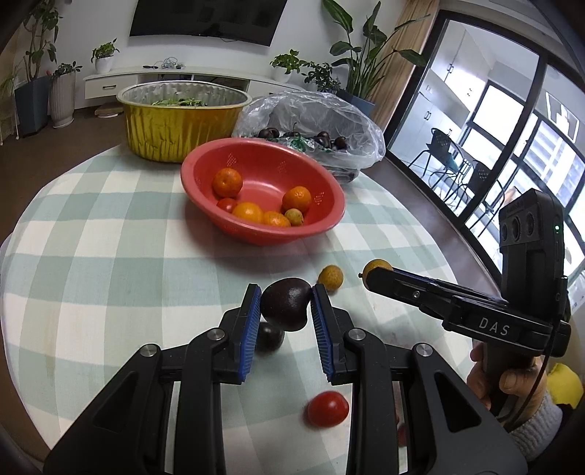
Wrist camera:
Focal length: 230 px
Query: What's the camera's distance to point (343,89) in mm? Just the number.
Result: 2065
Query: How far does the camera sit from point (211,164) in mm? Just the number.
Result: 275
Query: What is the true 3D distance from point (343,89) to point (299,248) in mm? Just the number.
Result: 2495
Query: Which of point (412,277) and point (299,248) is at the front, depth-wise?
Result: point (412,277)
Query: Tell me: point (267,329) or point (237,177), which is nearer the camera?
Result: point (267,329)
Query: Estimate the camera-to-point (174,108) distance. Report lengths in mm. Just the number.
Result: 232
